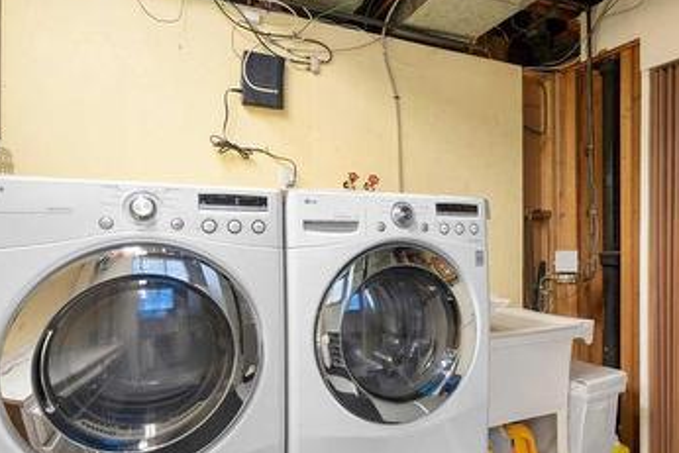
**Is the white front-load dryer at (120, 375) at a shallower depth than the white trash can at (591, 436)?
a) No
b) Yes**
b

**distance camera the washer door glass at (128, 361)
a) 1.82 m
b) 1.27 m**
b

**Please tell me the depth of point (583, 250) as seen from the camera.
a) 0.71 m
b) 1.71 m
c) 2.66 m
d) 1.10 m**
c

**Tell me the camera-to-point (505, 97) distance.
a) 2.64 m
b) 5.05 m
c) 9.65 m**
a

